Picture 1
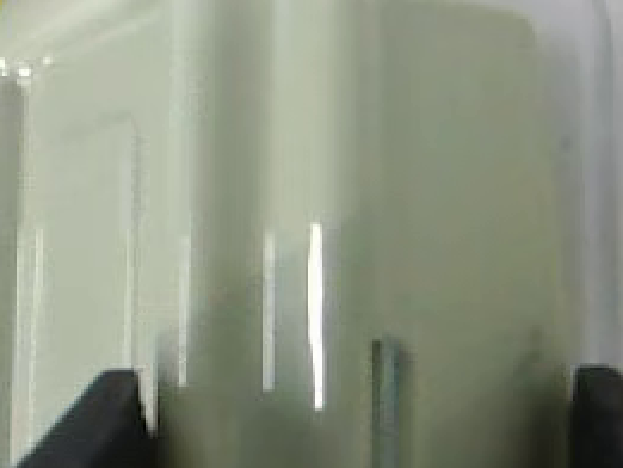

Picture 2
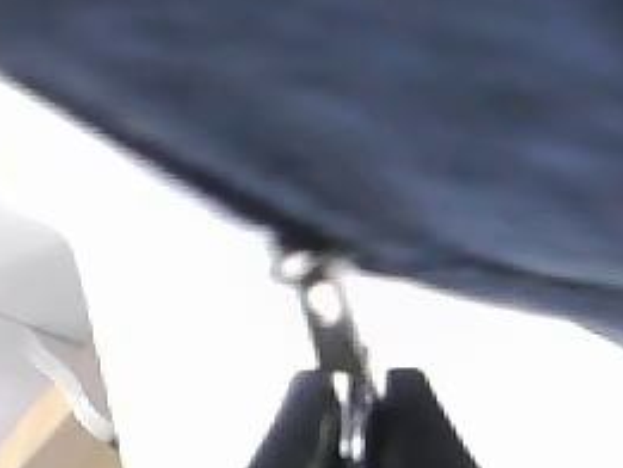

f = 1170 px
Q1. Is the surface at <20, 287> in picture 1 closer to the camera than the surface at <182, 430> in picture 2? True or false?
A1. true

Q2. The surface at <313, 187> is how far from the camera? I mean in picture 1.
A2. approx. 4.0 inches

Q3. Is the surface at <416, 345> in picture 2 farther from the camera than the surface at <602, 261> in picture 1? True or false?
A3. true

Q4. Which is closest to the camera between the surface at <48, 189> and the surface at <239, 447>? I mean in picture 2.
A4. the surface at <239, 447>

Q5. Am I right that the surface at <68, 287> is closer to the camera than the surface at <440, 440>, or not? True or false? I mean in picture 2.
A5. false

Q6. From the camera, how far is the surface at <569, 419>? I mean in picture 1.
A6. approx. 4.4 inches

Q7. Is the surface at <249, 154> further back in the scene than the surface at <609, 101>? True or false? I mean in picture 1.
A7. false

